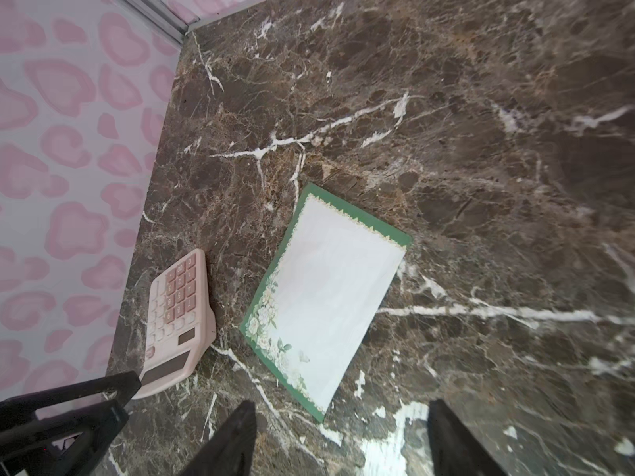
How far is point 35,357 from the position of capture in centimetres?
47.1

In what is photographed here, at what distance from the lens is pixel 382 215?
227 millimetres

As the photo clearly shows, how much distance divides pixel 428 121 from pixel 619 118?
11.6 centimetres

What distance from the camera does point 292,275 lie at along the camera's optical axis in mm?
270

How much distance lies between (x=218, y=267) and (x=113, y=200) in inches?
12.28

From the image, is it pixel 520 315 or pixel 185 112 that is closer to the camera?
pixel 520 315

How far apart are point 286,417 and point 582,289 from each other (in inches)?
9.95

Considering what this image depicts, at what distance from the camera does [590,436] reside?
0.445 feet

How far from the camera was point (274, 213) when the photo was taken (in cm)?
30.1

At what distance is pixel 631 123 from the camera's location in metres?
0.142

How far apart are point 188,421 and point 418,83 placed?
1.393 feet

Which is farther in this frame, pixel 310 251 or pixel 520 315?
pixel 310 251

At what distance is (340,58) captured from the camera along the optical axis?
0.277m

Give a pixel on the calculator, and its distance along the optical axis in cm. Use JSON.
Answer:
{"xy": [179, 317], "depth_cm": 33.6}

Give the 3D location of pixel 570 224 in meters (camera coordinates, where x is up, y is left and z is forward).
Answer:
(0.008, -0.158, 0.152)

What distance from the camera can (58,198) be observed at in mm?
461

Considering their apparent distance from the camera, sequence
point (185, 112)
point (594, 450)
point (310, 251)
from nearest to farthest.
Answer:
point (594, 450) → point (310, 251) → point (185, 112)

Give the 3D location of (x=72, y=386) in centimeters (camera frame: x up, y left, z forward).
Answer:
(-10.3, 18.0, 21.4)
